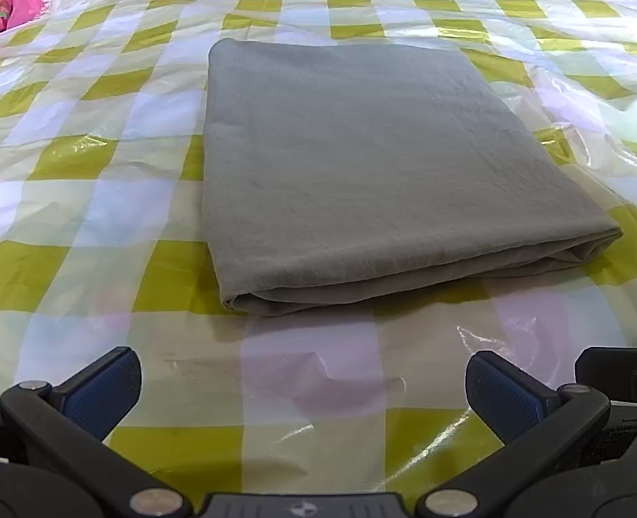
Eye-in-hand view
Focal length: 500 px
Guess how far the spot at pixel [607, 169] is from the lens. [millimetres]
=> Maybe 311 mm.
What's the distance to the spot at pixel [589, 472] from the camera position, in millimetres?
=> Looks like 63 mm.
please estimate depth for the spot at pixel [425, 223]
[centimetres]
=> About 22.5 cm from the camera.
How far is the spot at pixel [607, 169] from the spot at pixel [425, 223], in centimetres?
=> It comes to 18.4 cm.
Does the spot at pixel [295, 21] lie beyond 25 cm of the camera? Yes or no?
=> Yes.
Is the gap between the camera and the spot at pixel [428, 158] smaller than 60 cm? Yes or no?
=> Yes.
